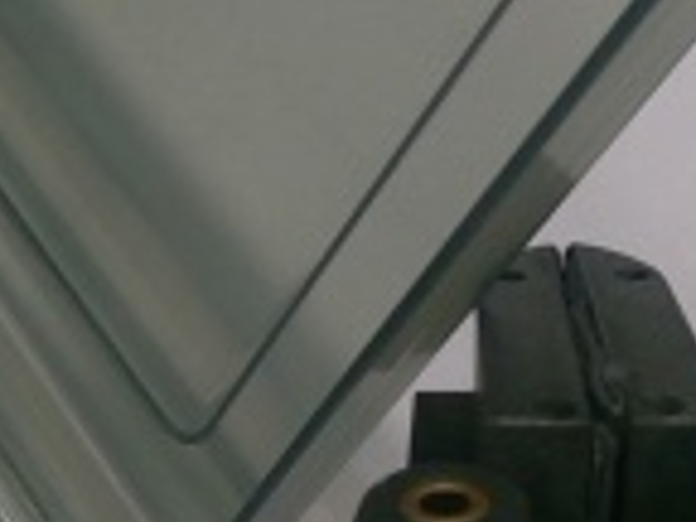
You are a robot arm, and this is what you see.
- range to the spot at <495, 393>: 8.1 centimeters
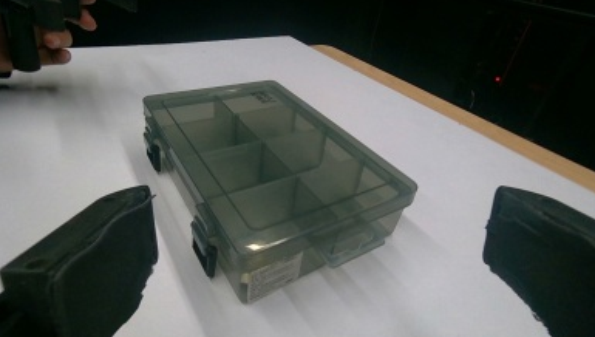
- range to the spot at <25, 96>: 35.2 centimeters
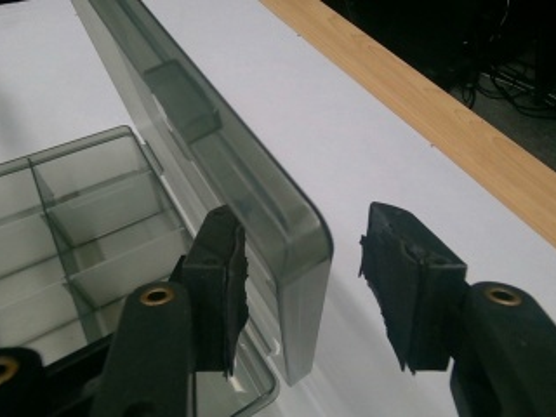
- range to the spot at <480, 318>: 6.2 centimeters
